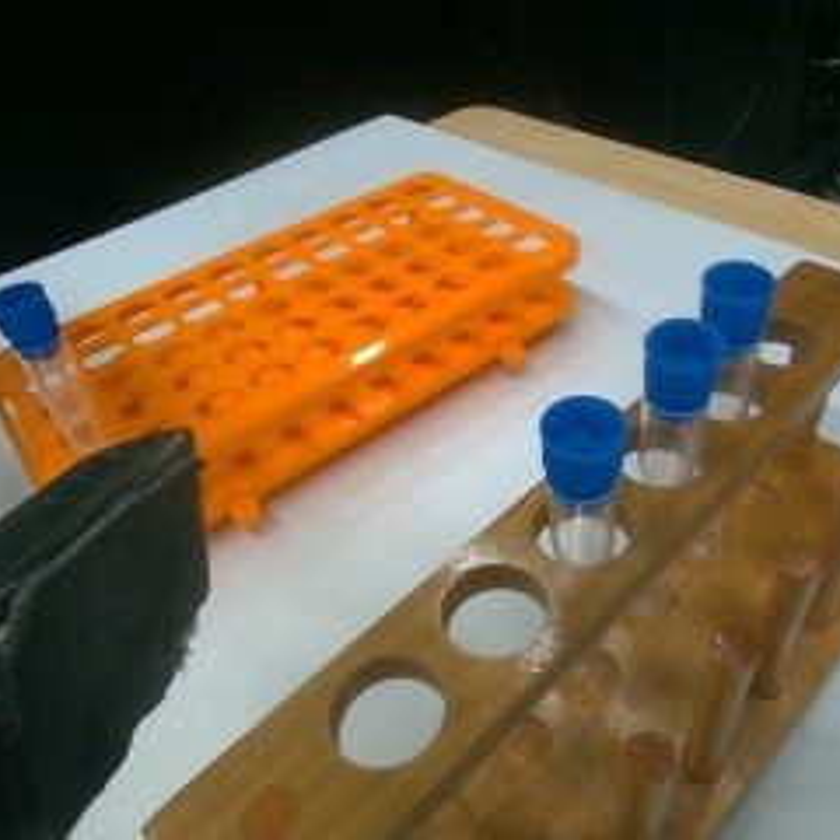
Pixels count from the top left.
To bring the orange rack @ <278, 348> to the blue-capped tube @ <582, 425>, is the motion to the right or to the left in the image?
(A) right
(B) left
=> (A) right
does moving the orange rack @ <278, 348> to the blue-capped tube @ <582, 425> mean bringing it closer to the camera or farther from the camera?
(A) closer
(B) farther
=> (A) closer
